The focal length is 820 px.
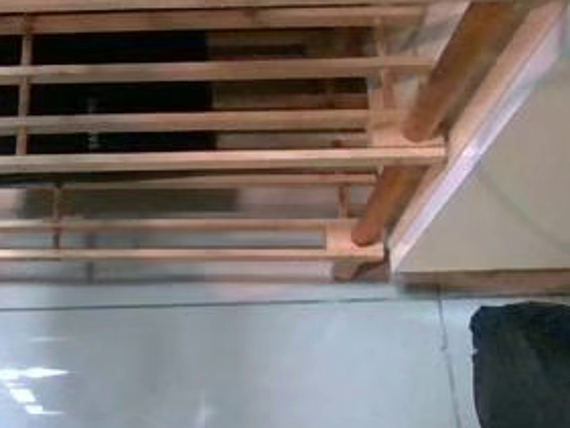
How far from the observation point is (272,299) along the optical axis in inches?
31.31

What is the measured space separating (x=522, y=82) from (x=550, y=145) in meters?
0.08

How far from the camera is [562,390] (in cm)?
8.5

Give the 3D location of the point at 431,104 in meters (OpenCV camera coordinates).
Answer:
(0.094, -0.072, 0.573)

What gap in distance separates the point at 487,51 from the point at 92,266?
0.44m

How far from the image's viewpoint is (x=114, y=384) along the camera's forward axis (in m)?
0.75

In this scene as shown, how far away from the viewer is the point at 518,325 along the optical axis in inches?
3.78

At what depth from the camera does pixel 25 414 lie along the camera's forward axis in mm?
735

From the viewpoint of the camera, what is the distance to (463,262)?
2.599 ft

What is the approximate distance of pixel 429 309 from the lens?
2.624 feet

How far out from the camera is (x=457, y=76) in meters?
0.54

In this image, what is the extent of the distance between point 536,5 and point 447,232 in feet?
0.92

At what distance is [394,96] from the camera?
24.28 inches

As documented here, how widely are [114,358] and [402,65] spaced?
38.8cm

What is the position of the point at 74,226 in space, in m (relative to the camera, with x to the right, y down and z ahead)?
(-0.207, 0.012, 0.789)

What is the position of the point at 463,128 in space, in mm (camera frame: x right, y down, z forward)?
(119, -58, 592)

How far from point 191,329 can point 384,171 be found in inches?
9.61

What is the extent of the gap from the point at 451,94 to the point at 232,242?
319 millimetres
